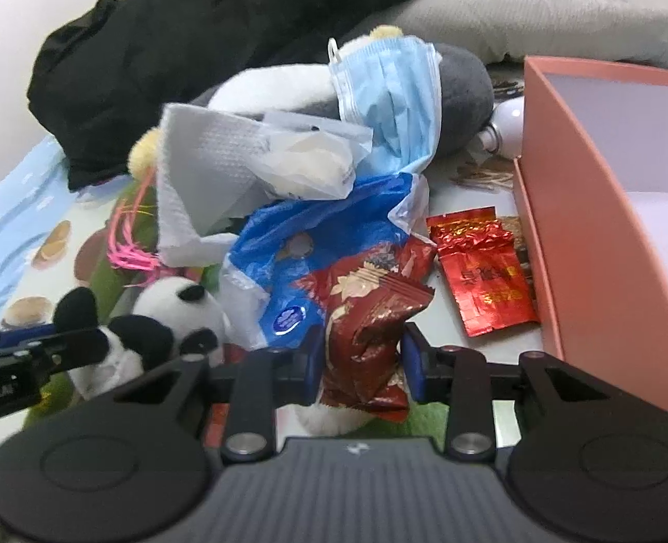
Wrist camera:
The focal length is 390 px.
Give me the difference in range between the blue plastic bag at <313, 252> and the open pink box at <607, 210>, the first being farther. roughly 133 mm
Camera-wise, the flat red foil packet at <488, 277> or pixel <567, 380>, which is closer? pixel <567, 380>
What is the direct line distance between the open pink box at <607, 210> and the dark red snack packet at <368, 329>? roughly 98 mm
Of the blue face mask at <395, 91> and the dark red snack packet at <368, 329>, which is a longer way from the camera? the blue face mask
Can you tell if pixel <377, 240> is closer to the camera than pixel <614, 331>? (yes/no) no
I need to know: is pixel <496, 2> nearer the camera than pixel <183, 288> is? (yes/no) no
